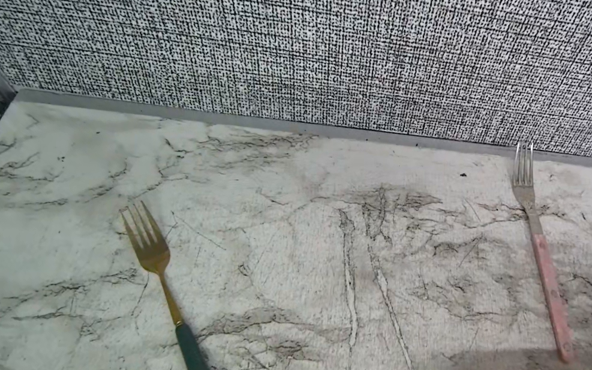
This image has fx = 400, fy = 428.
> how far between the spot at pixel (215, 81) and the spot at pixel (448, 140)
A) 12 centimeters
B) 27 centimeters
B) 27 centimeters
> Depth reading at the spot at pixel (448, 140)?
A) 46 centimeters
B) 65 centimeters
A) 46 centimeters
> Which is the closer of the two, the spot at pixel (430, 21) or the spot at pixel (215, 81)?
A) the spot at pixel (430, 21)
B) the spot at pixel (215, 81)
A) the spot at pixel (430, 21)
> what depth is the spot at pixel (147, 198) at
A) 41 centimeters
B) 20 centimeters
A) 41 centimeters
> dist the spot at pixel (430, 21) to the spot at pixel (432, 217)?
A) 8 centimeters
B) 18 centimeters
B) 18 centimeters
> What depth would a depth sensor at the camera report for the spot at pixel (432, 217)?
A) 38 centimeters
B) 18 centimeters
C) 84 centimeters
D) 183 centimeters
A) 38 centimeters
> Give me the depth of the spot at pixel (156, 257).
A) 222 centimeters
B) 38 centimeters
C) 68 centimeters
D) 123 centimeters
B) 38 centimeters
